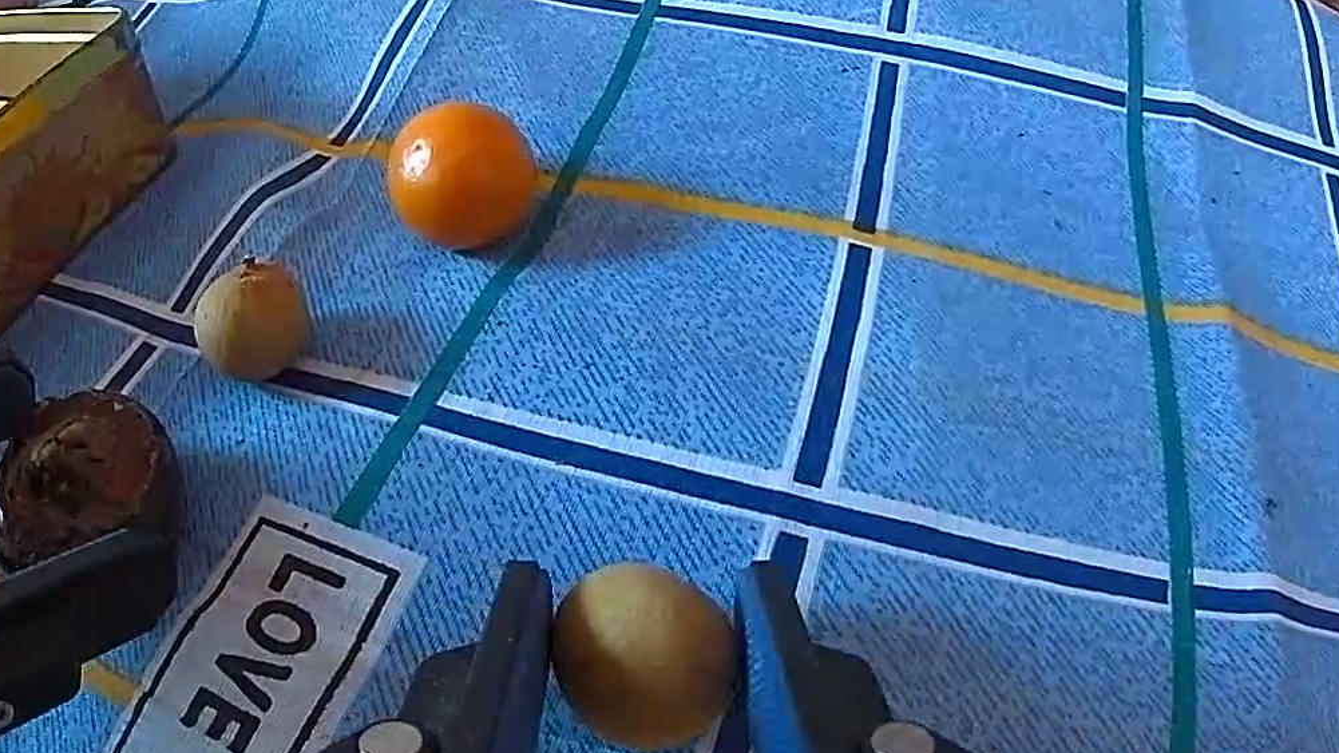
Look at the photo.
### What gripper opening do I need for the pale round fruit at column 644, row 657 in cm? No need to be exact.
3 centimeters

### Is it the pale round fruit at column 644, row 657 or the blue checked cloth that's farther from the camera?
the blue checked cloth

